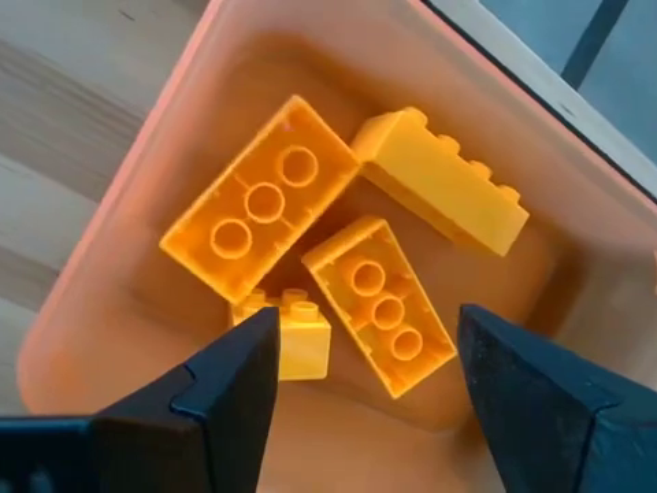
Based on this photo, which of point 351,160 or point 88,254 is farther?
point 351,160

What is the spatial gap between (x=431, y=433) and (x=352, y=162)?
14.1 cm

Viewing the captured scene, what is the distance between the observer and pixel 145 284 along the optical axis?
6.49 inches

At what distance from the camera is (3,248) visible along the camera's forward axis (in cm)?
15.5

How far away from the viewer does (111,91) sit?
0.156m

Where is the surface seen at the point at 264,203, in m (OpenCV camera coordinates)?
(-0.020, -0.014, 0.142)

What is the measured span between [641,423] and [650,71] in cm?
164.1

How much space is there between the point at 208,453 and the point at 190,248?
8.7 centimetres

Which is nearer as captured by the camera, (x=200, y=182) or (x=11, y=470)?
(x=11, y=470)

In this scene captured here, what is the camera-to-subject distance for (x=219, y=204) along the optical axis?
0.139 meters

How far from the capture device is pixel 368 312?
153 millimetres

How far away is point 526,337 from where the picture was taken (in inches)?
3.34

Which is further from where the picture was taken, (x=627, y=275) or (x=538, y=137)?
(x=627, y=275)

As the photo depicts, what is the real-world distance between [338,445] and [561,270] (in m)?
0.132

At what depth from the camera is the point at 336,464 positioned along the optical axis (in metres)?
0.202

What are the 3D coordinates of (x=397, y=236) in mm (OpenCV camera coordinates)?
(29, -4, 186)

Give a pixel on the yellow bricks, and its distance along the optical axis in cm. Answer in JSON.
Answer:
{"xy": [262, 218], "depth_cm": 14.2}

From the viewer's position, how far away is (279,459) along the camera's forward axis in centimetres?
19.3
